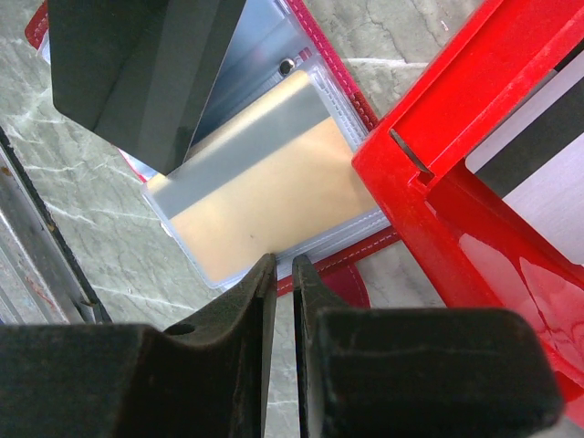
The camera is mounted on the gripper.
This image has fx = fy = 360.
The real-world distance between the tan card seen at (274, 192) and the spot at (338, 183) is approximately one inch.
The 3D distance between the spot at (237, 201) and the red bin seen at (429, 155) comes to three inches.
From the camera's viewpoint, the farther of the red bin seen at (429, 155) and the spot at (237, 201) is the spot at (237, 201).
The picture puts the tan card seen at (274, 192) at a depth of five inches.
